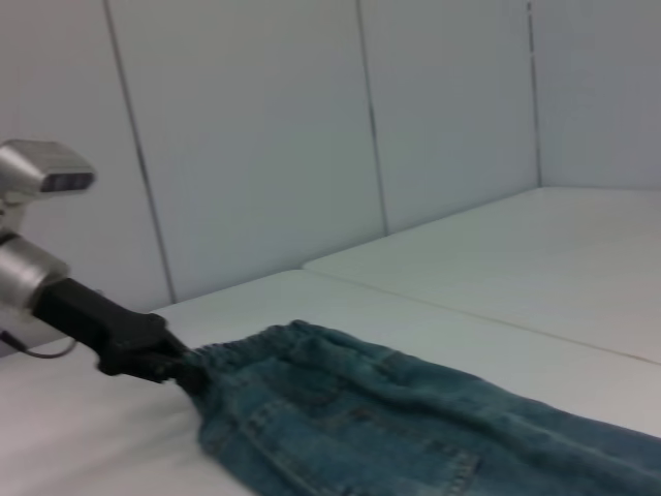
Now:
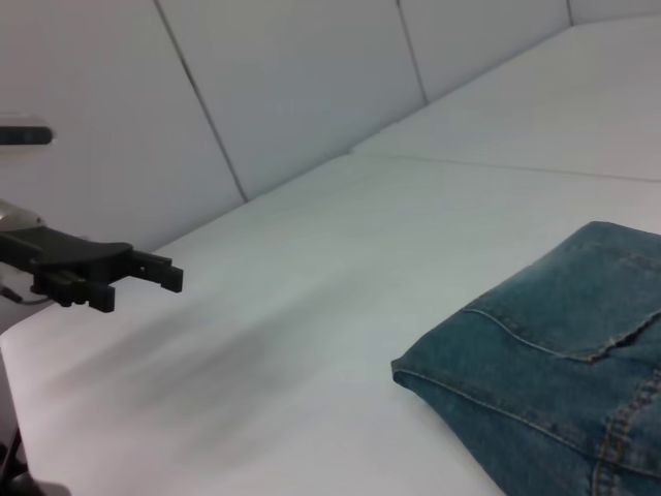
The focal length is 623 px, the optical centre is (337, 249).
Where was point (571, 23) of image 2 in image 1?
[539, 184]
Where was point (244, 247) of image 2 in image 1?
hidden
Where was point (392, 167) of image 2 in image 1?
[340, 292]
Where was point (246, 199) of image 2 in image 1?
[175, 300]
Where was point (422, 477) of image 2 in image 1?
out of view
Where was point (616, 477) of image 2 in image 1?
out of view
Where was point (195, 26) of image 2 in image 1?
[157, 111]
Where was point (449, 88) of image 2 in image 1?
[413, 223]
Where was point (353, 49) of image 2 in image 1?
[320, 166]
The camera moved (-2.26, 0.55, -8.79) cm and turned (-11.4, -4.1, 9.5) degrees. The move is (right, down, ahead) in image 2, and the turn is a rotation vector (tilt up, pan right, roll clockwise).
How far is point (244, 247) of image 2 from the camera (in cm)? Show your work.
Match in image 1: hidden, so can't triangulate
Depth ≈ 82.1 cm
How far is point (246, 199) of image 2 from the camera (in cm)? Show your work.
Match in image 1: (175, 300)
Lens distortion: small
Without the rotation = (175, 300) rotated by (11.4, 4.1, -9.5) degrees = (222, 198)
Disparity in x = 222 - 246 = -24 px
Pixels from centre = 222 - 337 = -115 px
Depth = (focal length · move right - pixels from centre · move ahead) / disparity = (623 · (-2.26) - (-115) · (-8.79)) / (-24) = (-1407.98 - 1010.85) / (-24) = -2418.83 / (-24) = 100.8 cm
